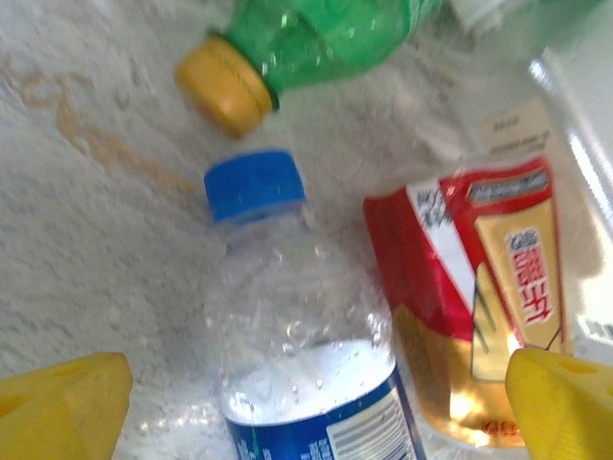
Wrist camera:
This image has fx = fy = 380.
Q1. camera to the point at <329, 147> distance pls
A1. I'd say 15.6 cm.

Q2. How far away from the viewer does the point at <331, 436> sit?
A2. It's roughly 9.2 cm from the lens.

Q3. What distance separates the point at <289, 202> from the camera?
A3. About 11.2 cm.

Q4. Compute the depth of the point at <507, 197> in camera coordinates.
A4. I'd say 11.4 cm.

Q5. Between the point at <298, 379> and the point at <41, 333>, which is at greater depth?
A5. The point at <41, 333> lies farther out.

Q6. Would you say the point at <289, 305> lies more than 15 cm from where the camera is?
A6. no

